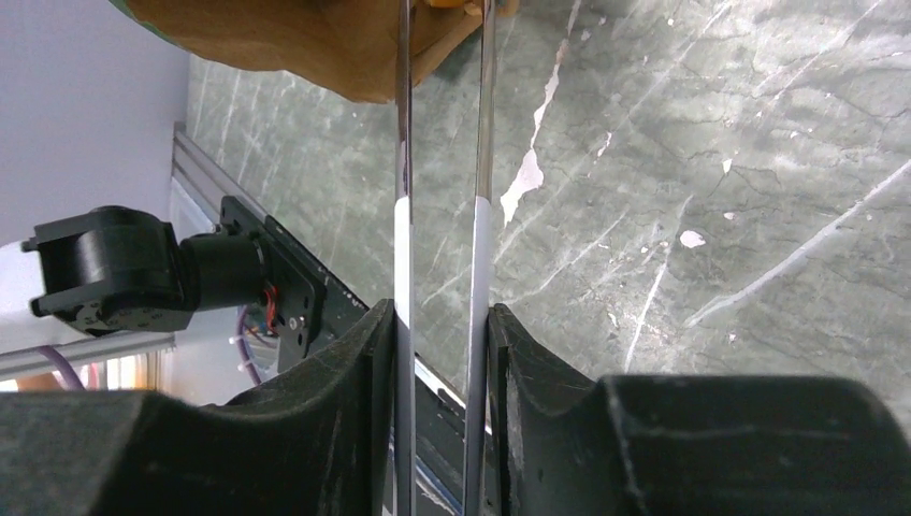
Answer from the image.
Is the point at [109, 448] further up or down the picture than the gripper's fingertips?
down
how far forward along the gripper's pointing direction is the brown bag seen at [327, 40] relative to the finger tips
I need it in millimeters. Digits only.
143
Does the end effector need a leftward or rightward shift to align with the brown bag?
left
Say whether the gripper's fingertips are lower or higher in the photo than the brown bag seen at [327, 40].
lower
